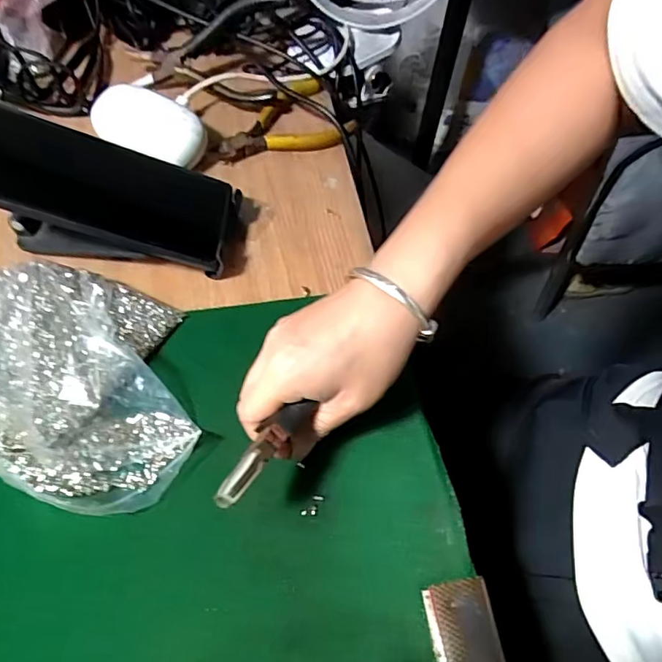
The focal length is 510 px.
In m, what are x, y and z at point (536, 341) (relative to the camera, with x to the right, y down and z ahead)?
(0.520, 0.038, 1.337)

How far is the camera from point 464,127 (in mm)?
1405

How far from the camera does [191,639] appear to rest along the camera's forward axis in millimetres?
243

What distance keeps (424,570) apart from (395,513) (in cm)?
3.4

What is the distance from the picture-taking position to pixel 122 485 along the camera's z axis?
0.279 m

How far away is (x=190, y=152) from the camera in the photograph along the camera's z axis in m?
0.415

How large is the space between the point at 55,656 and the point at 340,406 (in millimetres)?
197

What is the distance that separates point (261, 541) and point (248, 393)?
0.086 meters

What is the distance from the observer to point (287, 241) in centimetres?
39.5

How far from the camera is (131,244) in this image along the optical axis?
0.343 m

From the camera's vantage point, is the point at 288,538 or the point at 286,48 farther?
the point at 286,48

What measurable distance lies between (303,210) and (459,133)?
1.146 m

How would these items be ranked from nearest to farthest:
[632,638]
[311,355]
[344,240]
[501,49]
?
1. [311,355]
2. [632,638]
3. [344,240]
4. [501,49]

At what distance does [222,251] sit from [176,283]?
0.136 feet

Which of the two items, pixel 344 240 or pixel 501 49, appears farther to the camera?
pixel 501 49

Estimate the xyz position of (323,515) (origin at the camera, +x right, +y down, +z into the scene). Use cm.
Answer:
(-0.5, 10.7, 27.8)

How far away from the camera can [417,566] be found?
0.264 metres

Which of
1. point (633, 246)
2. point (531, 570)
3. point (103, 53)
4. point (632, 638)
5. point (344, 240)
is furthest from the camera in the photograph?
point (633, 246)

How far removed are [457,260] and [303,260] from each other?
149 mm

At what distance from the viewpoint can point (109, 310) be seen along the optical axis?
0.321 metres

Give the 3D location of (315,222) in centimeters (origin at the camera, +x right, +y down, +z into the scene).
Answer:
(-1.3, -7.9, 40.7)

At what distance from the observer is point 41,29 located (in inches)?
19.27

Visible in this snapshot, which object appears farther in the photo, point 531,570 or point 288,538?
point 531,570
